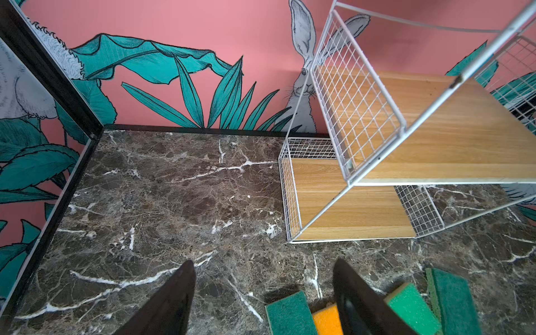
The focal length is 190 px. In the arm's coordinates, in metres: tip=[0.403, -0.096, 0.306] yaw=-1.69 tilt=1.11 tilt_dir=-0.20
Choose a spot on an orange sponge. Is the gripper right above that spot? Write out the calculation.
Orange sponge: at (326, 319)
Spot straight below the gripper: (236, 299)
Error right in the image: about 0.151 m
Error up in the image: about -0.027 m
Image right, in the arm's axes = (cos(yaw), sin(yaw)) = (cos(-1.69), sin(-1.69)) = (-0.119, -0.993)
Image up, in the arm's axes = (-sin(yaw), cos(yaw)) = (0.993, -0.119)
Move = error right * image right + error up * image up = 0.151 * (-0.119, -0.993) + (-0.027) * (0.993, -0.119) = (-0.045, -0.147) m
New position = tip + move = (0.403, -0.096) + (-0.045, -0.147) = (0.358, -0.243) m
Length of the move = sqrt((-0.045)^2 + (-0.147)^2) = 0.154 m
Lined up (within 0.02 m)? 0.154 >= 0.02, so no
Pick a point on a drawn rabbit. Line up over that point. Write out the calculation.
Drawn rabbit: at (304, 35)
Spot straight below the gripper: (236, 299)
Error right in the image: about 0.097 m
Error up in the image: about 0.397 m
Image right, in the arm's axes = (cos(yaw), sin(yaw)) = (cos(-1.69), sin(-1.69)) = (-0.119, -0.993)
Image up, in the arm's axes = (-sin(yaw), cos(yaw)) = (0.993, -0.119)
Move = error right * image right + error up * image up = 0.097 * (-0.119, -0.993) + 0.397 * (0.993, -0.119) = (0.383, -0.144) m
New position = tip + move = (0.403, -0.096) + (0.383, -0.144) = (0.786, -0.240) m
Length of the move = sqrt(0.383^2 + (-0.144)^2) = 0.409 m
Lined up before the move (within 0.02 m)? 0.409 >= 0.02, so no
